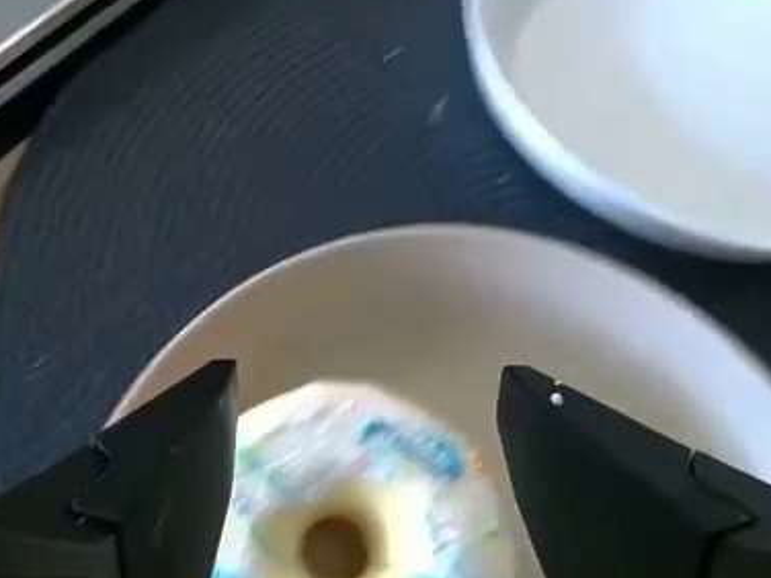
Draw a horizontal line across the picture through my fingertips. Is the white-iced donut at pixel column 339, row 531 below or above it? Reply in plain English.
The white-iced donut at pixel column 339, row 531 appears below the fingertips in the picture.

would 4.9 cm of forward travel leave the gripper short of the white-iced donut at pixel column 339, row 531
No.

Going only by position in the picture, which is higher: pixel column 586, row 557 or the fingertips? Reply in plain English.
In the picture, the fingertips appear higher than pixel column 586, row 557.

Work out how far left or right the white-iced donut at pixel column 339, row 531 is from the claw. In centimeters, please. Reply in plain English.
The left/right gap between the gripper fingers and the white-iced donut at pixel column 339, row 531 measures 0.6 cm to the left.

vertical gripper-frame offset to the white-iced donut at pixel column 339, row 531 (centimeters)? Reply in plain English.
Viewed through the wrist-mounted camera, the white-iced donut at pixel column 339, row 531 is displaced vertically from the gripper's boresight by 5.2 cm down.

